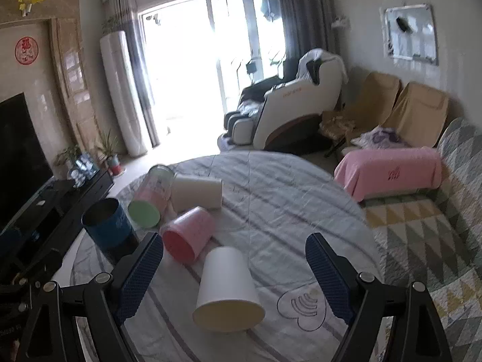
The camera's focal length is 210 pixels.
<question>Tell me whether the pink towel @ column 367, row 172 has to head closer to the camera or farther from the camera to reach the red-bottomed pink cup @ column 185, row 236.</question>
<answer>closer</answer>
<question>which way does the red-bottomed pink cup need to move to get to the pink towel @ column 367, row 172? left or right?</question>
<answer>right</answer>
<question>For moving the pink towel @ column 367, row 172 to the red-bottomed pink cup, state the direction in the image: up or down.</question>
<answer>down</answer>
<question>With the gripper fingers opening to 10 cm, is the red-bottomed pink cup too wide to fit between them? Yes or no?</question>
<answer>no</answer>
